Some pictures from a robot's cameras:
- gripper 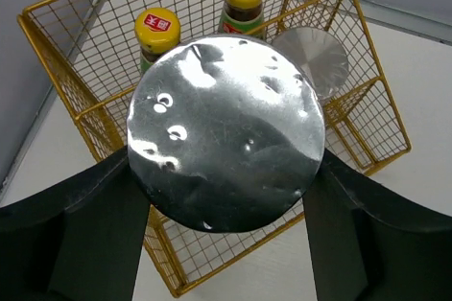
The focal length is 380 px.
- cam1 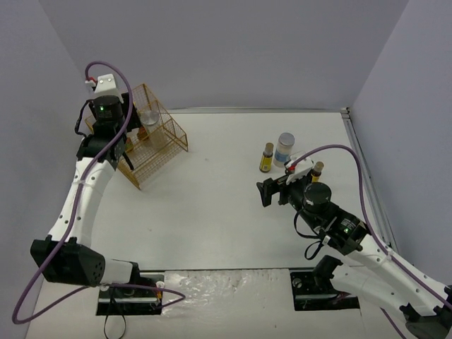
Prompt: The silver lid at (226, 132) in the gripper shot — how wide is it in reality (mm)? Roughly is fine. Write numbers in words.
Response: fifty-seven millimetres

